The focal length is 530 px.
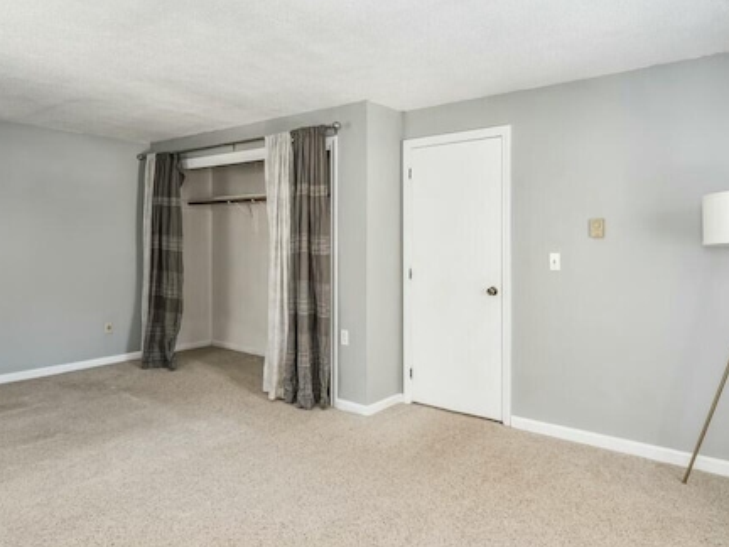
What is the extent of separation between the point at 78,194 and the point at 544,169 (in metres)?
4.37

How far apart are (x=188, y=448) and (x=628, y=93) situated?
3.40 m

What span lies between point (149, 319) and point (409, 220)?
9.55 ft

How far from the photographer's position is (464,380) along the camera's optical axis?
152 inches

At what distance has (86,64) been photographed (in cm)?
323

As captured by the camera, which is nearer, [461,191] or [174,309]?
[461,191]

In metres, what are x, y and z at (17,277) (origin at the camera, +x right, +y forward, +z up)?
(-3.13, 4.96, -0.04)

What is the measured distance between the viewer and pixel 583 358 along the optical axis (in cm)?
330

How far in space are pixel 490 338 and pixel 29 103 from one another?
3886 millimetres

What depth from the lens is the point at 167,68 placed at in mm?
3259

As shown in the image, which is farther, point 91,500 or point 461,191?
point 461,191

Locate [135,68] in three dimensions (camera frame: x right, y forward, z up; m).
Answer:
(-1.37, 3.26, 1.23)

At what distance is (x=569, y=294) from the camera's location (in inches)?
132

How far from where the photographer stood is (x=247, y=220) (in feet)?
20.0

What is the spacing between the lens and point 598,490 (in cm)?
266

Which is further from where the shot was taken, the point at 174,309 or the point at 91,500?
the point at 174,309

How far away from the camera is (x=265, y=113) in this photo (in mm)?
4351

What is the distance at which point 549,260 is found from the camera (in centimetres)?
343

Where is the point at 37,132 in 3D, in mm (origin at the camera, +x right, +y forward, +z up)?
(-2993, 5036, 1294)

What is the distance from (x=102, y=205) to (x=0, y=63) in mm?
2353

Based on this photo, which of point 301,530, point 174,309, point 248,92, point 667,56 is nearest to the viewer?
point 301,530

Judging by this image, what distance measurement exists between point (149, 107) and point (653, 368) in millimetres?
3989

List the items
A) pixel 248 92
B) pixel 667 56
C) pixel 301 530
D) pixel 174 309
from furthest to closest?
pixel 174 309
pixel 248 92
pixel 667 56
pixel 301 530
